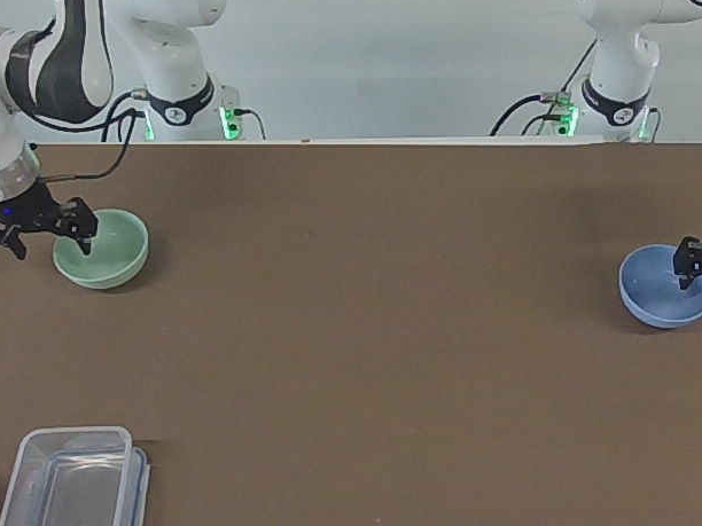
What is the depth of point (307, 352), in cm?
100.0
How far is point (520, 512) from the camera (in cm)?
87.8
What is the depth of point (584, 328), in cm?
103.6
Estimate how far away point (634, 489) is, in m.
0.897
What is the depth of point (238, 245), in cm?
110.8
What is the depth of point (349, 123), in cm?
202.7
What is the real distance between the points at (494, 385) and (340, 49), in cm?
116.6
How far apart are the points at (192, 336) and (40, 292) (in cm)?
24.7
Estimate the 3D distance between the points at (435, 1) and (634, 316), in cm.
103.3
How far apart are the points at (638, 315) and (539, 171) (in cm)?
32.7
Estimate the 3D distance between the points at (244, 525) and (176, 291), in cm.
37.5
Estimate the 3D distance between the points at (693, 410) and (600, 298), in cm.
20.9
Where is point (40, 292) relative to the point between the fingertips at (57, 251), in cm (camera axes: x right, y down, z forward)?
-3.3, 6.1, 1.4
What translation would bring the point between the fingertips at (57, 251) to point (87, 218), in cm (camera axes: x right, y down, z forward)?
7.3, -4.3, -6.6
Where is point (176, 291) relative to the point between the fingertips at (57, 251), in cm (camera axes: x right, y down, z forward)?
16.7, 5.9, 2.2
